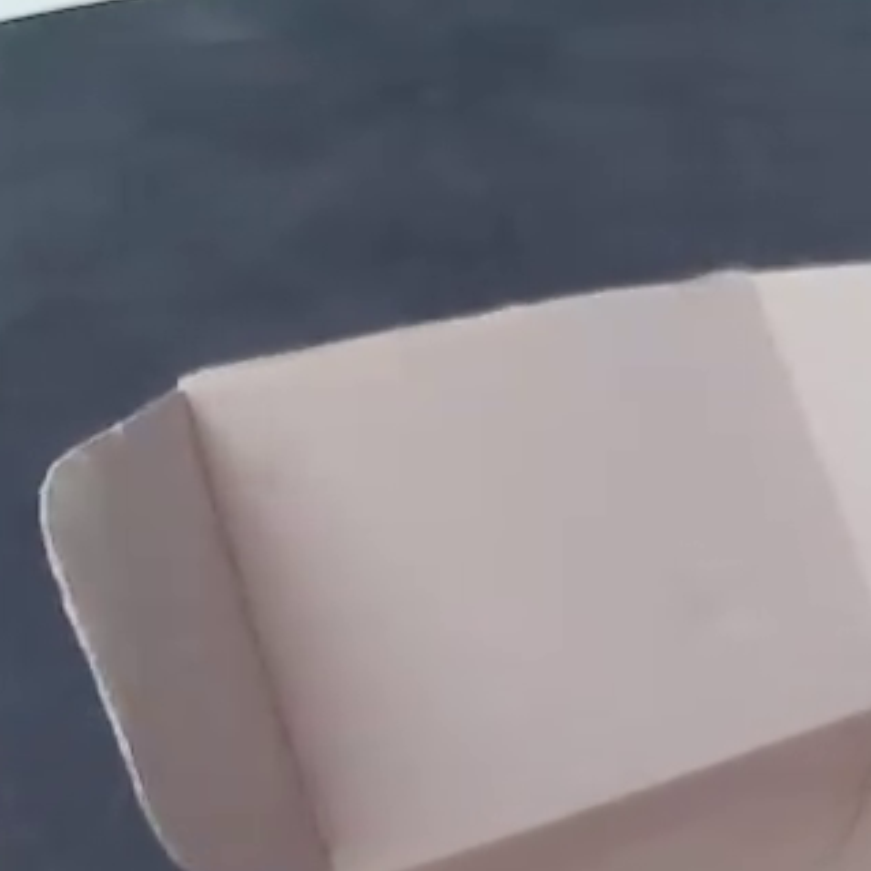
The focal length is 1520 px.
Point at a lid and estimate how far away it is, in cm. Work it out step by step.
Location: (424, 591)
Edge pixels: (537, 306), (683, 772)
Span in pixels = sqrt((683 - 537)**2 + (772 - 306)**2) = 488 px
Actual span ~ 12.5 cm
Distance from the camera = focal length * actual span / span in pixels = 1520 * 12.5 / 488 = 38.9 cm
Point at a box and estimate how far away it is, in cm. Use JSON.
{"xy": [522, 629], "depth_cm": 36.3}
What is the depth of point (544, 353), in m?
0.385
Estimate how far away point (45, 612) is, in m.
0.489
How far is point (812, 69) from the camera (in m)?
0.813
